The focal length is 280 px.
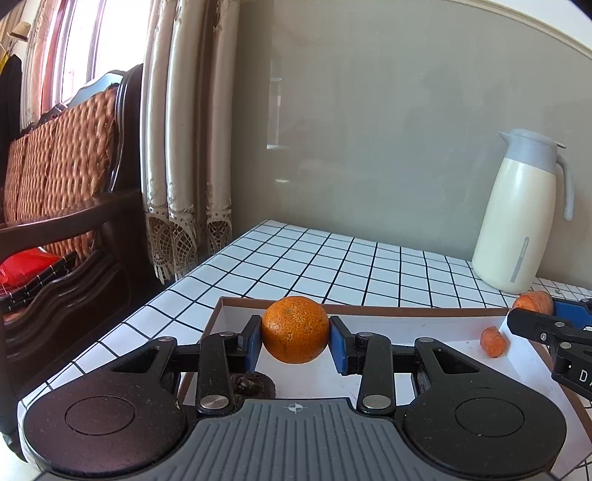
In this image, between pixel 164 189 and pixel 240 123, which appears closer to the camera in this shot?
pixel 164 189

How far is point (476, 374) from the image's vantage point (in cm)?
6.4

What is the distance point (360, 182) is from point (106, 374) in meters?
0.531

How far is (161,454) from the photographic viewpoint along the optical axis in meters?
0.040

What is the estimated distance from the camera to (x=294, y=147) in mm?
546

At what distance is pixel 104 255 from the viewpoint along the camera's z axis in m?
0.565

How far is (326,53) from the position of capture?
0.447m

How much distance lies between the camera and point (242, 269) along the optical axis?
400 mm

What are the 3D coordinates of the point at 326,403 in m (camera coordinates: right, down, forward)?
(0.007, 0.036, 0.061)

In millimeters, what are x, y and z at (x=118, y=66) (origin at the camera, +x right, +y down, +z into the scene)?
(-729, -776, 756)

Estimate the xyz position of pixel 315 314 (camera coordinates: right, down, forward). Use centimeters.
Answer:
(1.0, 3.0, 13.7)

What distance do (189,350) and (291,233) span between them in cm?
45.2

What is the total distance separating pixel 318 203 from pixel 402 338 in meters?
0.372

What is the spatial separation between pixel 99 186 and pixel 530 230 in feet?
2.892

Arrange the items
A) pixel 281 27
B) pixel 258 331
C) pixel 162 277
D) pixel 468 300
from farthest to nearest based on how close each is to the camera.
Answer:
pixel 162 277 → pixel 281 27 → pixel 468 300 → pixel 258 331

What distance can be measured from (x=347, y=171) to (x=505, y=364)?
0.438 metres

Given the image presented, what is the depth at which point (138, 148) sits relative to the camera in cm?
54.1

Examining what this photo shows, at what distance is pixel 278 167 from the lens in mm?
573

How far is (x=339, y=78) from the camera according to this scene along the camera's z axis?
1.513 feet

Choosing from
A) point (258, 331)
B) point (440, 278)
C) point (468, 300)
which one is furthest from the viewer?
point (440, 278)

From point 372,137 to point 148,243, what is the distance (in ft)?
1.805

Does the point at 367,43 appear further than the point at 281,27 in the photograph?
No
